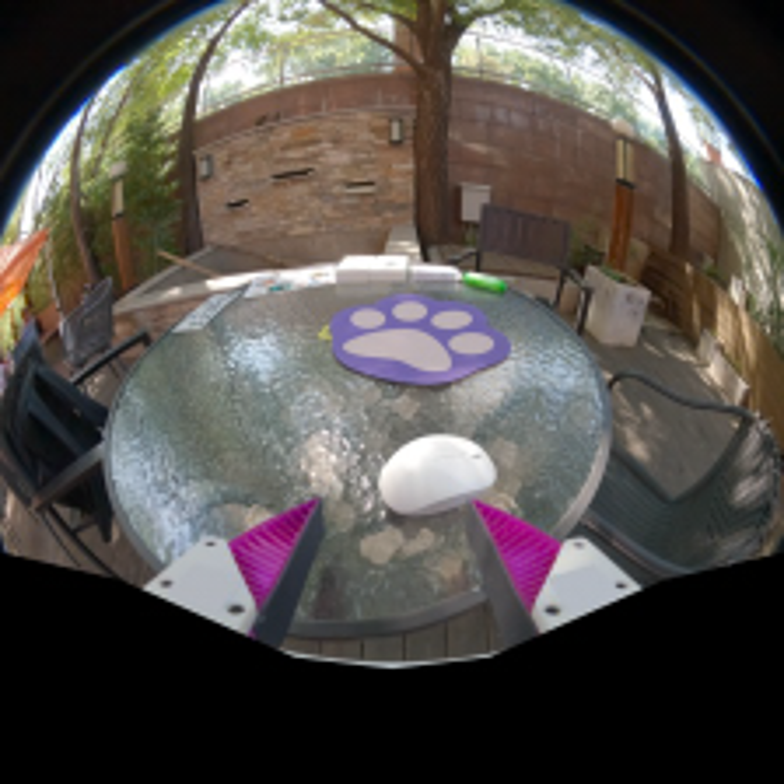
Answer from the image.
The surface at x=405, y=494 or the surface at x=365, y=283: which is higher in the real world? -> The surface at x=405, y=494.
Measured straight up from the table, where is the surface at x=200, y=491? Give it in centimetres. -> Approximately 0.0 centimetres.
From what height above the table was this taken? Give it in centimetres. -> Approximately 21.7 centimetres.
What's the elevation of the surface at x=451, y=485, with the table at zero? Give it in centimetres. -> Approximately 2.4 centimetres.
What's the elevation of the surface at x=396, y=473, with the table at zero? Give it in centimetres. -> Approximately 2.8 centimetres.
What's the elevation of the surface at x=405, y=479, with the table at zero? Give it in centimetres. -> Approximately 2.8 centimetres.
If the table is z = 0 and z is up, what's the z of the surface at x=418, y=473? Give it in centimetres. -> Approximately 3.1 centimetres.
